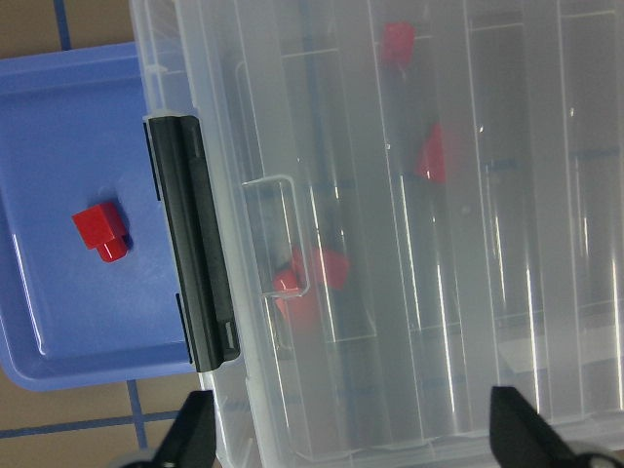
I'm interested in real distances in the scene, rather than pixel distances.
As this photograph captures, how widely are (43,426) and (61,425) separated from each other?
0.069 ft

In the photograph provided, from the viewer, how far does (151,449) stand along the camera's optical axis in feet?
1.679

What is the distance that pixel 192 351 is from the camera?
1.035 feet

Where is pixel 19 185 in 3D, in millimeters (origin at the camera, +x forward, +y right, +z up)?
(460, -302, 51)

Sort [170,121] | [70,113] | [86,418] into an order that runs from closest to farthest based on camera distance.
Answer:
[170,121] < [70,113] < [86,418]

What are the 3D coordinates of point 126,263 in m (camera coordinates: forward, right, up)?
(0.477, -0.199, -0.029)

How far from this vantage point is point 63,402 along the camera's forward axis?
0.501 m

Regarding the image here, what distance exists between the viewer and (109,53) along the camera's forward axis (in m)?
0.423

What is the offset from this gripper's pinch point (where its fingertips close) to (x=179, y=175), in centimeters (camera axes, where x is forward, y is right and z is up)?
(13.5, -10.0, 9.7)

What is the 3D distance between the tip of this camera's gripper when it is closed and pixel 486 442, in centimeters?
22.5

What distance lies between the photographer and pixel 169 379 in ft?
1.634

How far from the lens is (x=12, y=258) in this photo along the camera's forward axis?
0.465m

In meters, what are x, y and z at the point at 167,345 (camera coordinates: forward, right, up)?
(0.490, -0.160, -0.119)

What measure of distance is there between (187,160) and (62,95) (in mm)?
241

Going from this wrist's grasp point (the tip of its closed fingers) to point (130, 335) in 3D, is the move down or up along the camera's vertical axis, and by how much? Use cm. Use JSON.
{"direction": "down", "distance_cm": 5.1}

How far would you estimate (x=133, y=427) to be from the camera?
0.508 metres

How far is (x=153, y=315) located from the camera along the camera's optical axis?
19.14 inches

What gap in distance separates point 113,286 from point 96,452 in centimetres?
19.9

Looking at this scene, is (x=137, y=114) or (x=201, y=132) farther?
(x=137, y=114)

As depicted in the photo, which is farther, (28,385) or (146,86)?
(28,385)

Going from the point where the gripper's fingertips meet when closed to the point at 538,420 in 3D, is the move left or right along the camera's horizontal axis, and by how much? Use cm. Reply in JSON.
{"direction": "right", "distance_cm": 4.8}

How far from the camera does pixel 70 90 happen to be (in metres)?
0.447

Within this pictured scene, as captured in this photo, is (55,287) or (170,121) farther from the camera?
(55,287)

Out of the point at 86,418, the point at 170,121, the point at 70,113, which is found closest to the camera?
the point at 170,121

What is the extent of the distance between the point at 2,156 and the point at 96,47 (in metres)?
0.146

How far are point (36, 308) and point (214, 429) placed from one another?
423mm

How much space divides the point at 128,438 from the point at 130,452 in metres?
0.018
